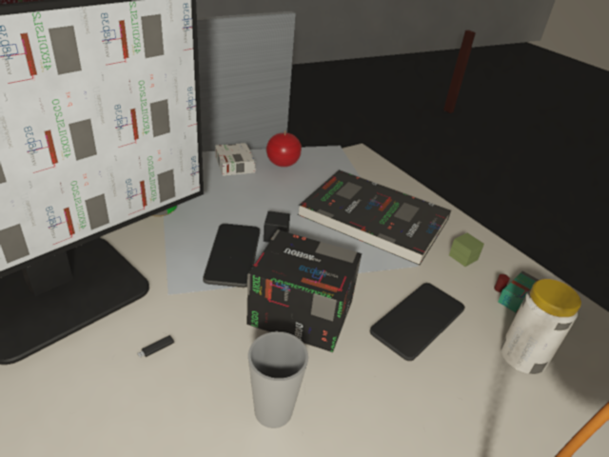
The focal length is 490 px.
The scene depth at the block near column 275, row 224 is 83 centimeters.
As the crow flies, pixel column 76, row 162 to the box near column 303, row 288 is 33 centimeters.
The direct distance between the block near column 275, row 224 and the book near column 376, row 215 works out to 20 centimeters.
Measured from the camera, the farther of the book near column 376, row 215 and the box near column 303, row 288 is the book.
In terms of distance to the camera, between pixel column 197, row 203 and pixel column 9, row 149 the larger belongs to pixel column 197, row 203.
As far as I can tell, pixel column 76, row 162 is 64 centimeters from the camera.
